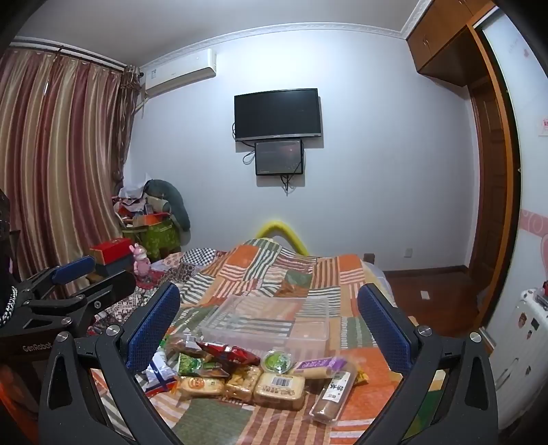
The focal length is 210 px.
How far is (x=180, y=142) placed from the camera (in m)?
1.854

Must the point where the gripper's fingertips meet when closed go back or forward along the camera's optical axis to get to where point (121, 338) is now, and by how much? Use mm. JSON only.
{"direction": "back", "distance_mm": 68}

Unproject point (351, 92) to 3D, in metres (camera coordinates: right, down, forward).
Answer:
(0.729, -1.170, 1.456)

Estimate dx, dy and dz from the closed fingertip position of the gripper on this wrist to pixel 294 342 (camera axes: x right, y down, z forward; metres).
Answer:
(0.047, 0.172, 0.212)

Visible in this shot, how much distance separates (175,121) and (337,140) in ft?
5.150

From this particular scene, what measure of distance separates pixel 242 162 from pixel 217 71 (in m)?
1.013

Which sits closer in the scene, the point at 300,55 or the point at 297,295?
the point at 297,295

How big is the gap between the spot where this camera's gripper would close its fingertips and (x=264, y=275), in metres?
0.741

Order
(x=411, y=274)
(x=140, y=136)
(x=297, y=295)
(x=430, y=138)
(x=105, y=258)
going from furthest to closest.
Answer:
(x=140, y=136), (x=411, y=274), (x=430, y=138), (x=105, y=258), (x=297, y=295)

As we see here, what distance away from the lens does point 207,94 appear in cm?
169.9

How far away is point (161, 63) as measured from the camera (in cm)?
163.5

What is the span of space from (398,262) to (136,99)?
11.004 feet

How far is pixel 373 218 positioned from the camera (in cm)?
167.2

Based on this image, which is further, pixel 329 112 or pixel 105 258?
pixel 329 112

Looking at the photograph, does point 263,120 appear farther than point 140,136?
No

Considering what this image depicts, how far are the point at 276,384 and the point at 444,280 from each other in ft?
7.049

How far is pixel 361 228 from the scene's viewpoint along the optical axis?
171.3 centimetres

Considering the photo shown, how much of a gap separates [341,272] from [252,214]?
45.94 inches

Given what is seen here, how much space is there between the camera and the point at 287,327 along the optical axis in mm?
478

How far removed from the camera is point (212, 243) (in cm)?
200.7

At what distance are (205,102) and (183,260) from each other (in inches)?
58.44

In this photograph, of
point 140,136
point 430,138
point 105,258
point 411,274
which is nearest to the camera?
point 105,258

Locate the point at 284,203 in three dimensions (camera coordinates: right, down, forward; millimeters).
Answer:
(148, -203, 1797)

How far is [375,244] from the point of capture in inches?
67.74

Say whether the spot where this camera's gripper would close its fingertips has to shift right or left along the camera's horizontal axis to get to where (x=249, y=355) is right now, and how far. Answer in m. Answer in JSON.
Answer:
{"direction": "left", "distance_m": 0.030}

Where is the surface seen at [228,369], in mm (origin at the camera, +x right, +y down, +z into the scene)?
(-67, 243, 298)

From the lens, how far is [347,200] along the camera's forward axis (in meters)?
1.684
